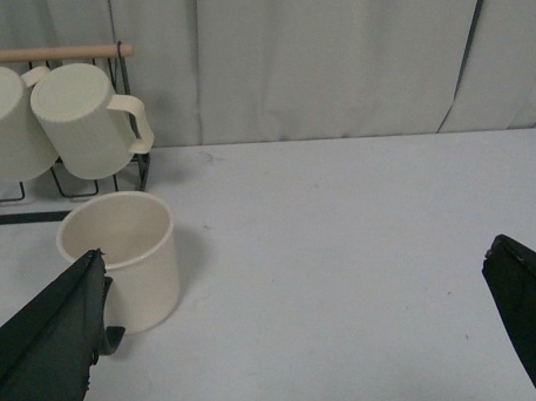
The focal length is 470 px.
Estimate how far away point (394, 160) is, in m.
0.613
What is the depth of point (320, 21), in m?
0.542
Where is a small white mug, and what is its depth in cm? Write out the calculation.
Position in the image: (127, 224)
Edges: (94, 198), (168, 313)
Apparent size = √((168 − 94)² + (313 − 198)²) = 137 px
True size ≈ 11.9 cm
Distance = focal length × true size ÷ apparent size = 470 × 11.9 ÷ 137 = 40.8 cm
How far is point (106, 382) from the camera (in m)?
0.354
